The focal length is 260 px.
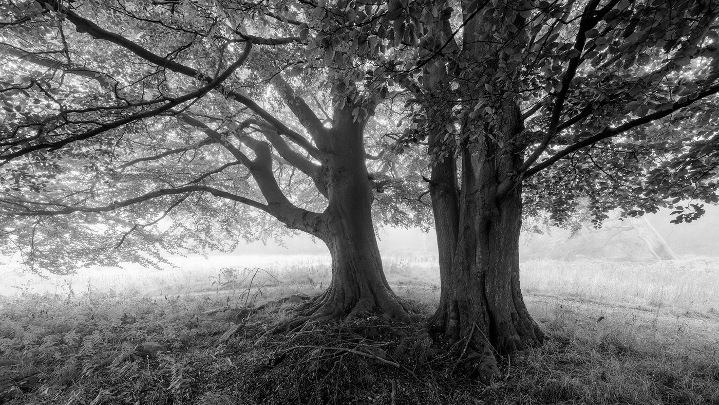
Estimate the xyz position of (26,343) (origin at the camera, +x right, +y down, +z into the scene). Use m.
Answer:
(-5.15, 2.18, 4.07)

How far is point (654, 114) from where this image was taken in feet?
7.22

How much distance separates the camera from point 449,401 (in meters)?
2.90

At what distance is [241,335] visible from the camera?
469 centimetres

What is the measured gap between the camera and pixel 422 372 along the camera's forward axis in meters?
3.32

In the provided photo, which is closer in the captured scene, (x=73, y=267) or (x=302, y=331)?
(x=302, y=331)

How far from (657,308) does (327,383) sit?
1002 centimetres

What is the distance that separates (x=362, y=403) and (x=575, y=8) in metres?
5.64

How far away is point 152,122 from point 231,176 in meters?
3.77

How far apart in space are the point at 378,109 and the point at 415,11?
25.4 ft

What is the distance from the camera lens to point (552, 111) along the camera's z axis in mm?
2680

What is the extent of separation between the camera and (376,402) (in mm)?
2857

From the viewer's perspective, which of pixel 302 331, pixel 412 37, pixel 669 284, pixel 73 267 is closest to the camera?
pixel 412 37

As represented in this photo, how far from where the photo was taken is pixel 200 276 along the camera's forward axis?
13.5m

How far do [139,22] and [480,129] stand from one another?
16.2 feet

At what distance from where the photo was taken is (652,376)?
302 cm

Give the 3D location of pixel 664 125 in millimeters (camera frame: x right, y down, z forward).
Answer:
(4021, -1018, 3467)

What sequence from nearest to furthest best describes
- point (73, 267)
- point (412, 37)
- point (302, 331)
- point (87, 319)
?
point (412, 37)
point (302, 331)
point (87, 319)
point (73, 267)

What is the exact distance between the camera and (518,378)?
312cm

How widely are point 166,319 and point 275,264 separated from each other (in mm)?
13256

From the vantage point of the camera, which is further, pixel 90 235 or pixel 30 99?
pixel 90 235

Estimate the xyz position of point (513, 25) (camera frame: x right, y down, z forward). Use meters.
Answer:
(1.32, -1.51, 2.26)

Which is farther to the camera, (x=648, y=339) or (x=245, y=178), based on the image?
(x=245, y=178)
